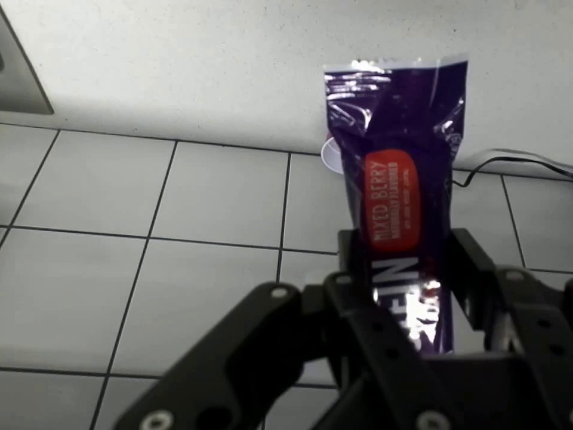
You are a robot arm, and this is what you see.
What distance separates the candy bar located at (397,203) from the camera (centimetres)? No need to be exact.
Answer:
Roughly 15 centimetres
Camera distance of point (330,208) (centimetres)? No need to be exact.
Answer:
Roughly 73 centimetres
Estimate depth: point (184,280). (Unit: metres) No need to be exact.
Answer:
Roughly 0.65 metres
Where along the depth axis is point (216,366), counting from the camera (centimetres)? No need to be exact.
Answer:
Roughly 9 centimetres
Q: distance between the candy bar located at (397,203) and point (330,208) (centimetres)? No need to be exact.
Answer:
Roughly 59 centimetres
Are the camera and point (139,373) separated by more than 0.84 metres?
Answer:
No
